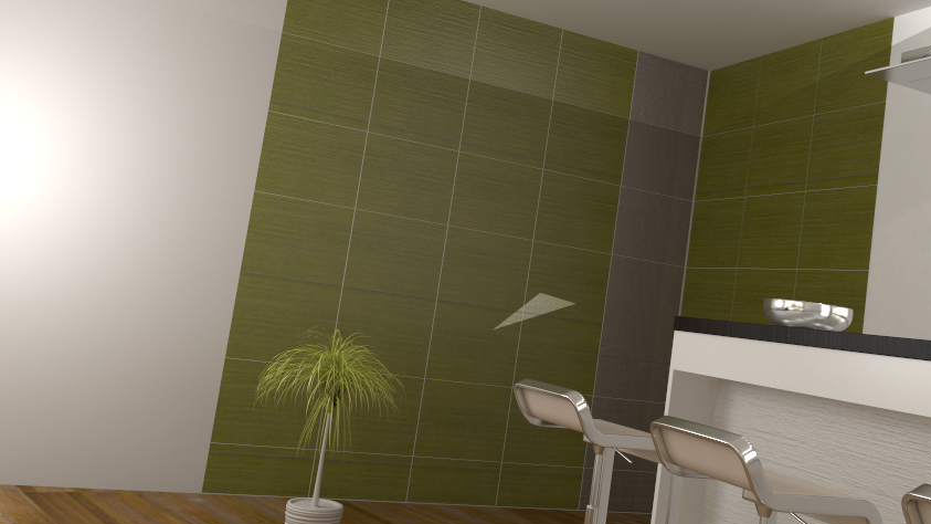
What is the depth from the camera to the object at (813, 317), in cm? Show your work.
Opposite edges: (763, 309), (852, 319)
True size parallel to the image plane ≈ 31.9 cm
Apparent size = √((852 − 763)² + (319 − 309)²) = 90 px
Focal length ≈ 980 px
Distance from the camera = focal length × true size ÷ apparent size = 980 × 31.9 ÷ 90 = 347.4 cm
